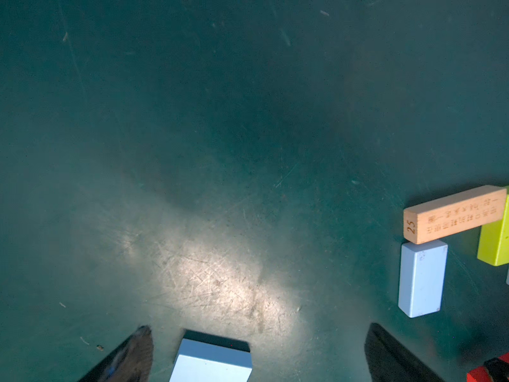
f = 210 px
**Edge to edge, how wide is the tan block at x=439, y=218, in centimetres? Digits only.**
2.8

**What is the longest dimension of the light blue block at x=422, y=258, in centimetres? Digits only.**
6.2

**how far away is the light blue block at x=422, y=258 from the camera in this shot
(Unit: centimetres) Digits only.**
16.8

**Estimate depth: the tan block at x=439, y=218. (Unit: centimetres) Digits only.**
16.1

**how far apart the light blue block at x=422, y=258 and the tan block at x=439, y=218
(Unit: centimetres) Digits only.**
3.2

